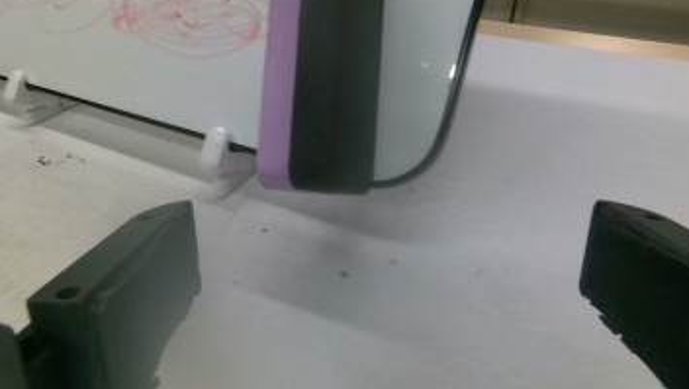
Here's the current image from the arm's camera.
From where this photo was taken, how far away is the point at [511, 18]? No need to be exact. 136 centimeters.
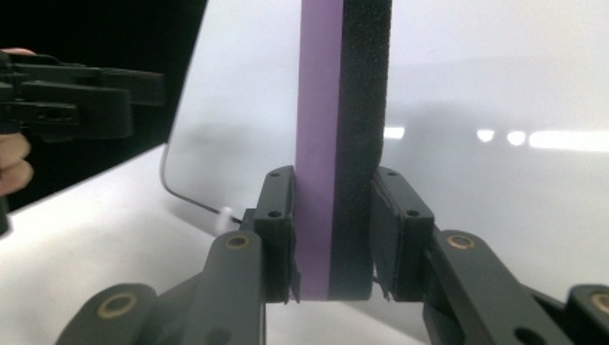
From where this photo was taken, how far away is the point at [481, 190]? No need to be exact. 15 centimeters.
